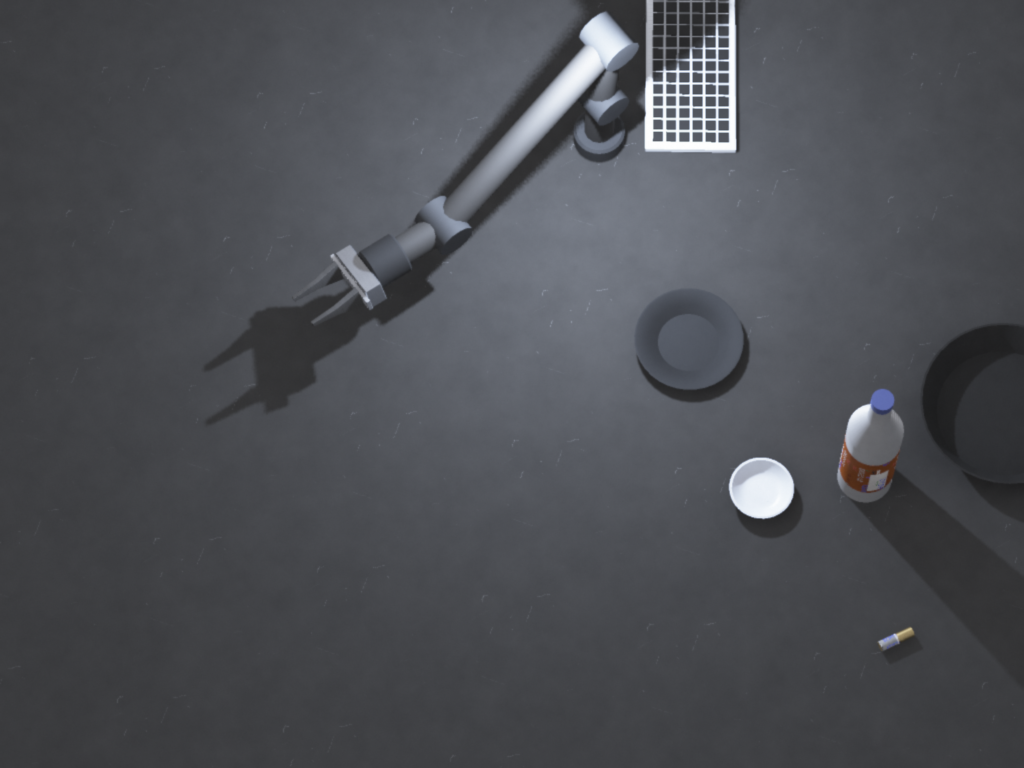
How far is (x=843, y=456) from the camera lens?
504.8 cm

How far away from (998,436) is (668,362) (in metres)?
0.474

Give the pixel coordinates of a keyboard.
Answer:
(690,76)

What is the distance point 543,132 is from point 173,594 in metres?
0.817

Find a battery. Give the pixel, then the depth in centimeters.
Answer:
[896, 639], 504.4 centimeters

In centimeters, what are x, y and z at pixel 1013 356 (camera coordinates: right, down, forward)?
(70.8, -3.9, 520.3)

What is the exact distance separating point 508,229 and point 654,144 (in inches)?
9.69

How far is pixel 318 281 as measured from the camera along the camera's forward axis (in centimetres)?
513.0

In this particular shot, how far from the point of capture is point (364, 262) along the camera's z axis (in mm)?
5116

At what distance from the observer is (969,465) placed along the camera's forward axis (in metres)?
5.143

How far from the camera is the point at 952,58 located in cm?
537.7

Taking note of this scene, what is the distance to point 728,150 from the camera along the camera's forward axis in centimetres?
531.8

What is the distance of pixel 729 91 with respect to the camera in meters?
5.346

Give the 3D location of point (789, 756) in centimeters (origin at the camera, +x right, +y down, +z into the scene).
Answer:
(37.6, 50.5, 500.0)

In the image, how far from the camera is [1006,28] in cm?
539.4

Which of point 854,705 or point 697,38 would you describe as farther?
point 697,38

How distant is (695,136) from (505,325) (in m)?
0.397
